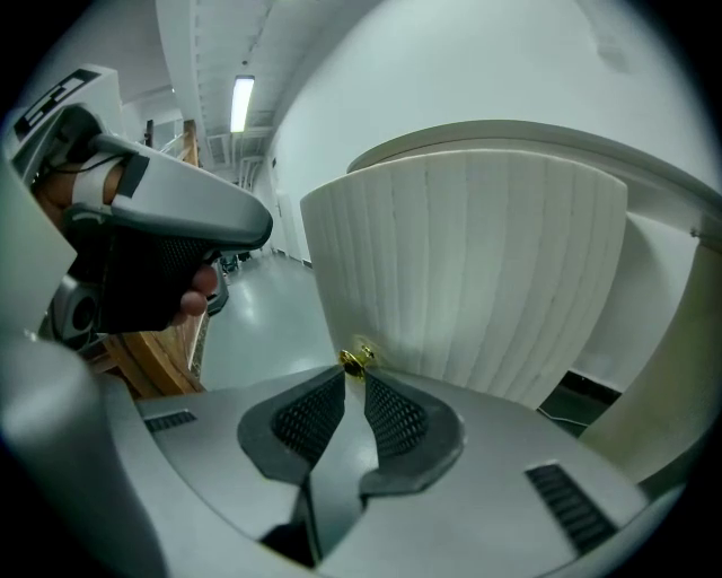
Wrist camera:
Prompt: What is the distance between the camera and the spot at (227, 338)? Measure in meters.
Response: Roughly 1.161 m.

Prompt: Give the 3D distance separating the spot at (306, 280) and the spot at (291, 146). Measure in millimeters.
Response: I'd say 1798 mm.

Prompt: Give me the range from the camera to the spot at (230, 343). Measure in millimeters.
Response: Depth: 1105 mm.

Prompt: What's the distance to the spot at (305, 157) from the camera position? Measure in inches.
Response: Its depth is about 62.5 in.

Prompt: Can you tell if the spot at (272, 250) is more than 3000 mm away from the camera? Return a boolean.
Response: True

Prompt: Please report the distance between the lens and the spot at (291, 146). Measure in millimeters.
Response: I'd estimate 1744 mm.

